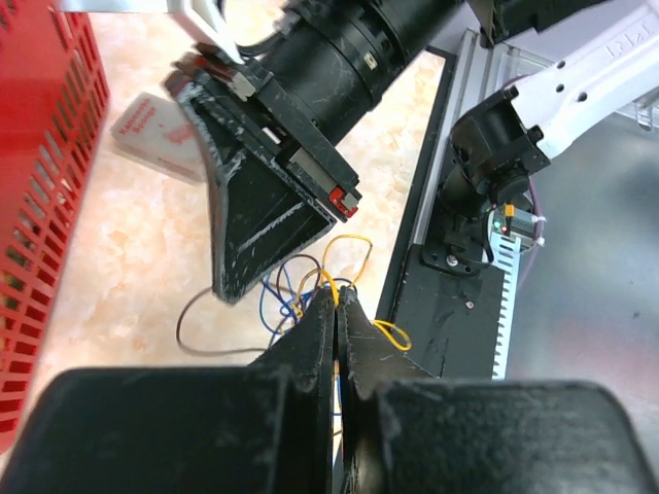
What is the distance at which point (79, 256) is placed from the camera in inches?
15.56

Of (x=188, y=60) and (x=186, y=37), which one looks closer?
(x=188, y=60)

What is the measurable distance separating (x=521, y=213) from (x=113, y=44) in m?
0.556

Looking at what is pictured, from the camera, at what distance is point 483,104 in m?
0.374

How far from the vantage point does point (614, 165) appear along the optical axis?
563 millimetres

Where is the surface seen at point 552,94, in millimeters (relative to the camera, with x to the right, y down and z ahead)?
(186, -131, 341)

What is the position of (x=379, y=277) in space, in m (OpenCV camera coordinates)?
(0.049, 0.032, 0.442)

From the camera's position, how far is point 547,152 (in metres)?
0.353

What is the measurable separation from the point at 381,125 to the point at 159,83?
0.283 m

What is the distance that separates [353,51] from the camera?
0.594 ft

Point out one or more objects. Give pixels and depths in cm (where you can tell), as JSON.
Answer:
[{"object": "yellow wire", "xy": [348, 237]}, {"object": "white packet", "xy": [152, 134], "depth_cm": 43.2}]

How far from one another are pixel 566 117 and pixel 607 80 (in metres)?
0.037

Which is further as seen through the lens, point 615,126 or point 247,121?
point 615,126

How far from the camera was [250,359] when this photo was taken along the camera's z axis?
15.22 inches

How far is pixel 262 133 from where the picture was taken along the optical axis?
17.8cm

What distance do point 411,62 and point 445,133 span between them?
34.9cm

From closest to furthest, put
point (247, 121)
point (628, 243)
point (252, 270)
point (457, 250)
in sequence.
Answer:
point (247, 121) < point (252, 270) < point (457, 250) < point (628, 243)

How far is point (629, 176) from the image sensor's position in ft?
1.834
